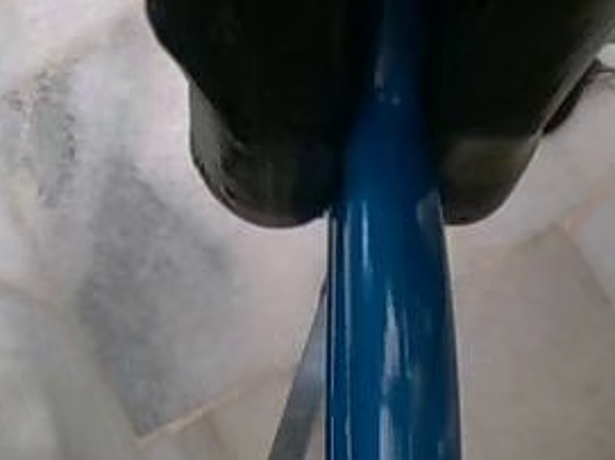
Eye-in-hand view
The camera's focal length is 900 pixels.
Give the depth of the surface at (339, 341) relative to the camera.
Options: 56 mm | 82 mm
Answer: 82 mm
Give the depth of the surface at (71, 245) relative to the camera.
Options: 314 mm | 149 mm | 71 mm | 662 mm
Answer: 662 mm
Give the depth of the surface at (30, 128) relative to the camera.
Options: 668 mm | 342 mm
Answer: 668 mm
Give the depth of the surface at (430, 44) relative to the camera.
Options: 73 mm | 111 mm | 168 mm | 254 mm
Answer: 73 mm
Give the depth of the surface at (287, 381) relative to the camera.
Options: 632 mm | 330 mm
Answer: 632 mm
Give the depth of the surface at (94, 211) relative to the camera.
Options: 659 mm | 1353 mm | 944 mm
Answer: 659 mm
